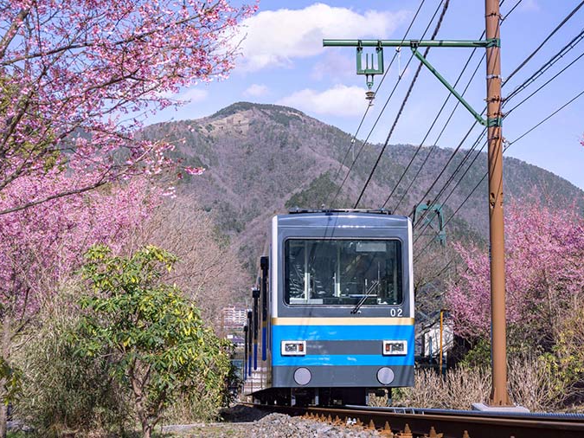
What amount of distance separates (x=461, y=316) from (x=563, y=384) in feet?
41.0

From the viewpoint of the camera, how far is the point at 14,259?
15.8m

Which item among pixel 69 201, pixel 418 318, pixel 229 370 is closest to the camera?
pixel 69 201

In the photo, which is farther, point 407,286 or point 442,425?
point 407,286

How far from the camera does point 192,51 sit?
8.16 meters

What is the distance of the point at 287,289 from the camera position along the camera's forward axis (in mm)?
12665

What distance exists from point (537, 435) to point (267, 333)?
760 centimetres

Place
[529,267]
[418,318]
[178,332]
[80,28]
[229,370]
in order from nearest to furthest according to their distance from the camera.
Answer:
[80,28]
[178,332]
[229,370]
[529,267]
[418,318]

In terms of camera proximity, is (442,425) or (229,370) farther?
(229,370)

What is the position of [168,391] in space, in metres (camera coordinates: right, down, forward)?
(-1.77, 2.48, 11.63)

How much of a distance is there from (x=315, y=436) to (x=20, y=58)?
554cm

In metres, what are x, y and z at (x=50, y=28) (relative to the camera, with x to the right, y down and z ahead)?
(-2.26, -1.78, 7.60)

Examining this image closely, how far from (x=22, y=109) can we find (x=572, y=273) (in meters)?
18.1

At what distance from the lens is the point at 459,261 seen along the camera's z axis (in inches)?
1862

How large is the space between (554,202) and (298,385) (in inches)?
848

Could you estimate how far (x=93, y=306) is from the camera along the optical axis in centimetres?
1135

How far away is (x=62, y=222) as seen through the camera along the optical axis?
16.4 metres

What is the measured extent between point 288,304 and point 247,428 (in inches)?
96.2

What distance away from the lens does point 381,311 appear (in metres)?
12.7

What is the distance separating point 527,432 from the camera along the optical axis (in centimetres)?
604

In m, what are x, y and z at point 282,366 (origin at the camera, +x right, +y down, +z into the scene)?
(-0.15, 2.26, 12.42)

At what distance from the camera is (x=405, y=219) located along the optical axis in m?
13.1

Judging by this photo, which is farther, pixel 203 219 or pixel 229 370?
pixel 203 219
